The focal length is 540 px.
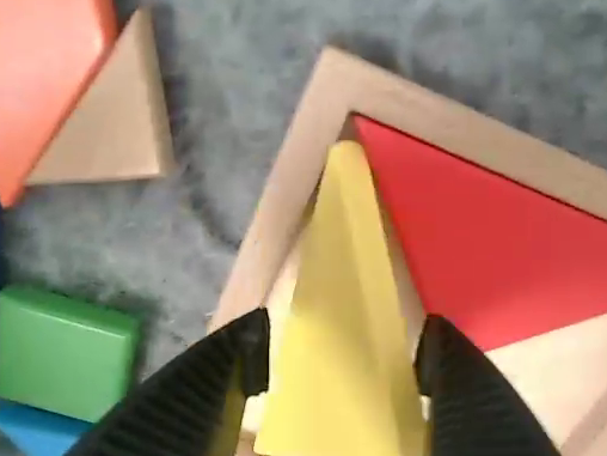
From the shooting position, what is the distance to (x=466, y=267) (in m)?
0.134

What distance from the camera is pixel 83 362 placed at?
5.89 inches

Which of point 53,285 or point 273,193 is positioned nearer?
point 273,193

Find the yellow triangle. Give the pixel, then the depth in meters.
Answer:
(338, 254), 0.123 meters

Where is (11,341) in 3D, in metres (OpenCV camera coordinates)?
(-0.081, 0.032, 0.150)

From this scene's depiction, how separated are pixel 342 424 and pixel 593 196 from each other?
0.255 feet

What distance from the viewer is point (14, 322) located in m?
0.148

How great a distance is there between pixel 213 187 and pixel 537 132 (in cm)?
8.0

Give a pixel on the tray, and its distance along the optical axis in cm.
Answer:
(292, 182), 12.8 cm

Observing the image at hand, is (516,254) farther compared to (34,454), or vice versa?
(34,454)

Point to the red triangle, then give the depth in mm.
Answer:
(482,242), 131 mm

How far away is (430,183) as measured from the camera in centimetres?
12.7

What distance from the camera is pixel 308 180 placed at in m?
0.127

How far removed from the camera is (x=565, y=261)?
0.435 ft

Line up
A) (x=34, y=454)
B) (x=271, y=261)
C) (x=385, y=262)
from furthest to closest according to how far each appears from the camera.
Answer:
(x=34, y=454)
(x=271, y=261)
(x=385, y=262)

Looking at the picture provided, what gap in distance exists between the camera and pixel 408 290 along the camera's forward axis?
5.57 inches

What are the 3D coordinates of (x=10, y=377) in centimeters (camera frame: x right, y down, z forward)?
(-8.4, 4.3, 15.5)

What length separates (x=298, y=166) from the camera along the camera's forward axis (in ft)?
0.415

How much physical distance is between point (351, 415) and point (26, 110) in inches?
4.03

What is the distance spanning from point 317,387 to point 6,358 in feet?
0.297
